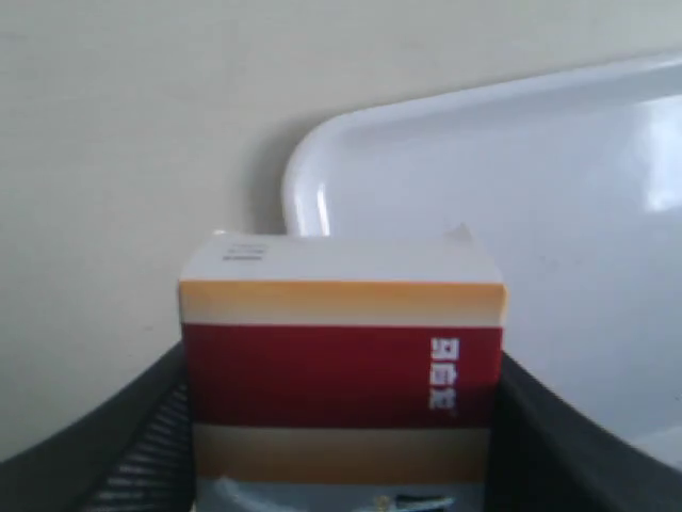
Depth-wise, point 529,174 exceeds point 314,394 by 14 centimeters.
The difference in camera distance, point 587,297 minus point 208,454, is 14 centimeters.
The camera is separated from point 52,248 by 20 centimeters.
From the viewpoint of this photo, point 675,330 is 25 centimeters away.
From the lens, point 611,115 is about 23 centimeters away.
